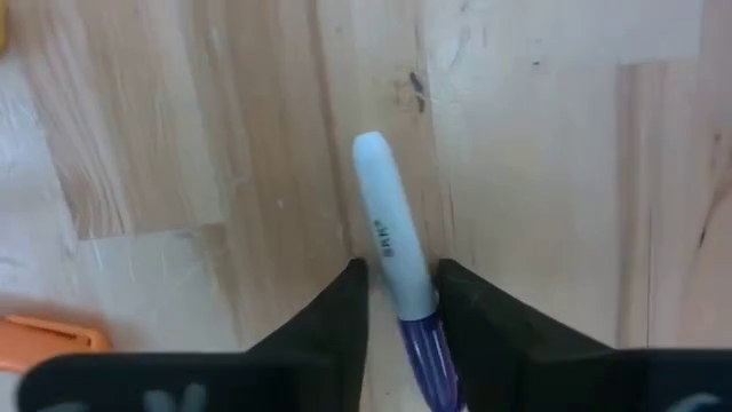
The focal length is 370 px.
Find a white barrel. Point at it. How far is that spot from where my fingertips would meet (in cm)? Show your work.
Where the fingertips would meet: pixel (403, 270), depth ~ 10.9 cm
White barrel: pixel (382, 190), depth ~ 9.4 cm
Forward = object depth - fingertip depth = 9.4 - 10.9 = -1.5 cm
Right of the fingertips ~ -0.7 cm
Down from the fingertips ~ -2.3 cm
Distance = sqrt(forward**2 + right**2 + down**2) = sqrt((-1.5)**2 + (-0.7)**2 + (-2.3)**2) = 2.8 cm
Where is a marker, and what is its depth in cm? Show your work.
Pixel: (407, 278)
Opposite edges: (386, 280), (426, 267)
Span in pixels = sqrt((426 - 386)**2 + (280 - 267)**2) = 42 px
True span ~ 1.1 cm
Depth = focal length * true span / span in pixels = 370 * 1.1 / 42 = 9.7 cm
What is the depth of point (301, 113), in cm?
9.2
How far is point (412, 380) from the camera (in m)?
0.109
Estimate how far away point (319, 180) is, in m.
0.096
